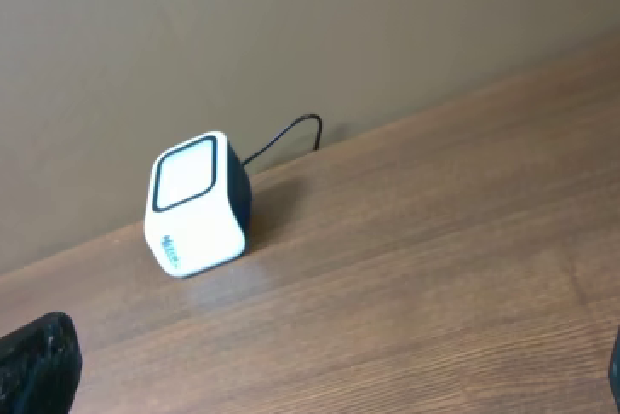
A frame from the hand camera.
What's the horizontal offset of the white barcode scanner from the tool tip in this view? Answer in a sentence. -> I need to move sideways to line up with the white barcode scanner, and the move is 0.14m left.
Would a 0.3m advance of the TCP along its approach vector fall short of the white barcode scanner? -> Yes
